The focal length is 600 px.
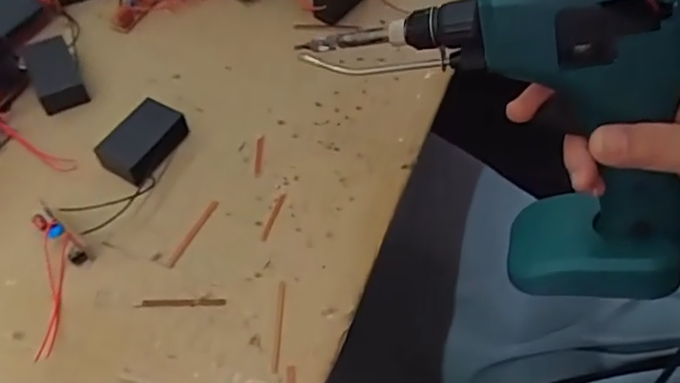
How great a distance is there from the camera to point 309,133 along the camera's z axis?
37.7 centimetres

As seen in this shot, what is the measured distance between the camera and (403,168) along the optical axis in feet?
1.192

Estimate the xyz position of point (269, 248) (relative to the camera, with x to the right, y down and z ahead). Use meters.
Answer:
(-0.039, 0.031, 0.331)

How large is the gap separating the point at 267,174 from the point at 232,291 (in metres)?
0.076

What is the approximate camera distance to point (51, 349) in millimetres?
301

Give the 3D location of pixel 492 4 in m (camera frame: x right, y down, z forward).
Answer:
(0.066, -0.081, 0.262)

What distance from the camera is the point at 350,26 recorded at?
428 mm

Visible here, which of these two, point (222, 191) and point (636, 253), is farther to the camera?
point (222, 191)

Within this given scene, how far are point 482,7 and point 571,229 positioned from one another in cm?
15.0

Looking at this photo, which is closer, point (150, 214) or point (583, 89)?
point (583, 89)

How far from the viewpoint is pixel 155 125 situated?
1.173ft

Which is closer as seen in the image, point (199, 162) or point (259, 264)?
point (259, 264)

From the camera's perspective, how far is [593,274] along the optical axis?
323 millimetres

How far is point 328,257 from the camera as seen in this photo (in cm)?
33.0

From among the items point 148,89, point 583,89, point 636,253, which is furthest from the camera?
point 148,89

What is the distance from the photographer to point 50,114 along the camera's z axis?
38.1 centimetres

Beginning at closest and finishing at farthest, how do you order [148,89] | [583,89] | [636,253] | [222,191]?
[583,89]
[636,253]
[222,191]
[148,89]

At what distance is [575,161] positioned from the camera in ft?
0.993

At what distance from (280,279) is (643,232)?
19.3 cm

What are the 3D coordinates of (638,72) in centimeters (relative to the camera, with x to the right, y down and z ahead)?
(13.4, -5.3, 27.0)

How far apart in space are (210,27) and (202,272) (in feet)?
0.636

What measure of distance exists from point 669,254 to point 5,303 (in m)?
0.346

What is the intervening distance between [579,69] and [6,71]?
0.345 meters
